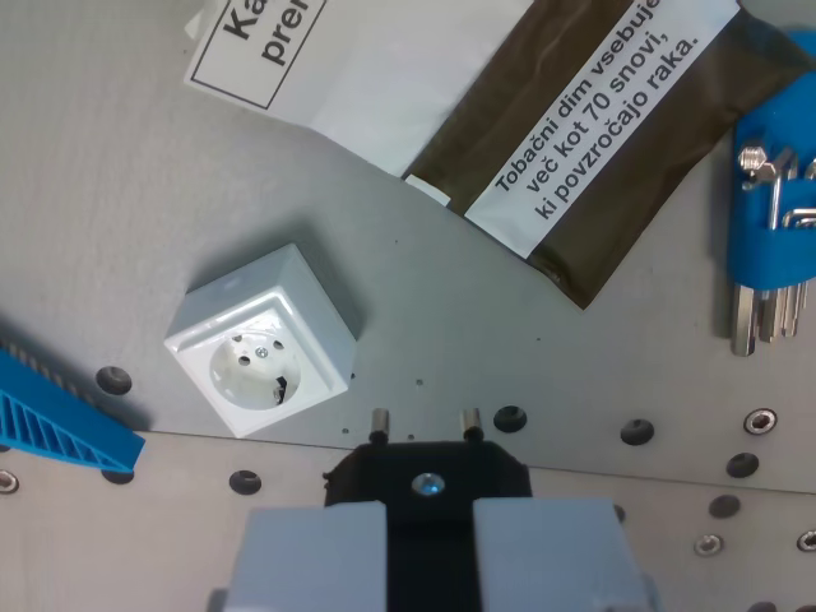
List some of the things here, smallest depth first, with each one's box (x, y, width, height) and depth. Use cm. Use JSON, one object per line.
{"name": "brown tobacco pouch", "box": [407, 0, 406, 309], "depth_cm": 33.5}
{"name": "blue hex key set", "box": [728, 71, 88, 285], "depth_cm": 35.8}
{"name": "white power socket", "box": [164, 245, 192, 192], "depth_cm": 36.2}

